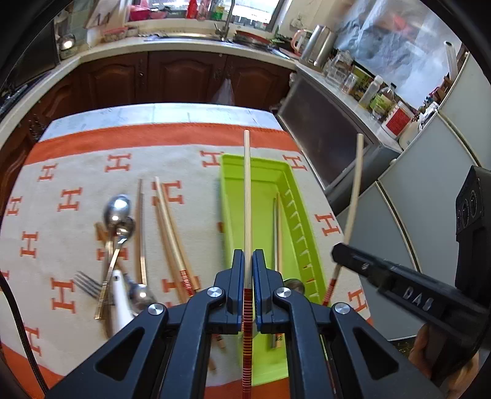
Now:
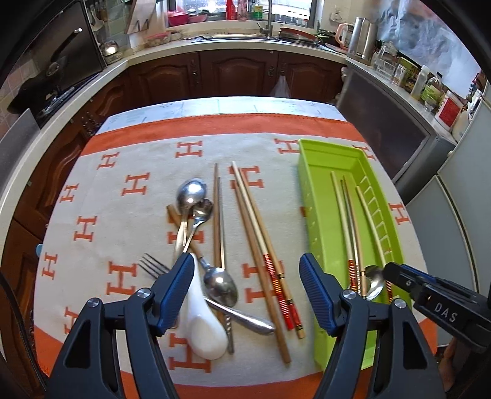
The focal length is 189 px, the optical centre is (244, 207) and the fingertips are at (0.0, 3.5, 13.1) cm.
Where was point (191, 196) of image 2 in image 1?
[116, 213]
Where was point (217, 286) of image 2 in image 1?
[140, 301]
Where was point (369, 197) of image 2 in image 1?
[291, 211]
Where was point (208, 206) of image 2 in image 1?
[130, 224]
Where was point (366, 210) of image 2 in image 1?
[287, 224]
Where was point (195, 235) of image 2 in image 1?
[121, 252]
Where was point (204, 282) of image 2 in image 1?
[129, 297]
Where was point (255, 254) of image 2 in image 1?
[173, 270]
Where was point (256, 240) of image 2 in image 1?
[173, 257]
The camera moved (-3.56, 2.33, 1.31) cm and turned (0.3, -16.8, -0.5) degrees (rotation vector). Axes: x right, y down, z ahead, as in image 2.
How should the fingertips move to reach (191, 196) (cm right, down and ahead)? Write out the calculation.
Same point in image 1: (116, 213)
Lens distortion: too large to triangulate
Depth by eye ≈ 23.9 cm
Right of the camera ≈ -6.9 cm
Down from the camera ≈ -1.5 cm
From the fingertips = (right, down, depth) - fingertips = (-6.9, -1.5, 23.9) - (0.0, 3.5, 13.1) = (-6.9, -5.0, 10.8) cm
If I closed now, would that point be between the fingertips? no
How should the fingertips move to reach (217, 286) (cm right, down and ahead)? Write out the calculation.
Same point in image 1: (140, 301)
Lens distortion: too large to triangulate
Depth by eye ≈ 18.0 cm
Right of the camera ≈ -2.8 cm
Down from the camera ≈ 8.0 cm
From the fingertips = (right, down, depth) - fingertips = (-2.8, 8.0, 18.0) - (0.0, 3.5, 13.1) = (-2.8, 4.5, 4.9) cm
If I closed now, would that point be between the fingertips? no
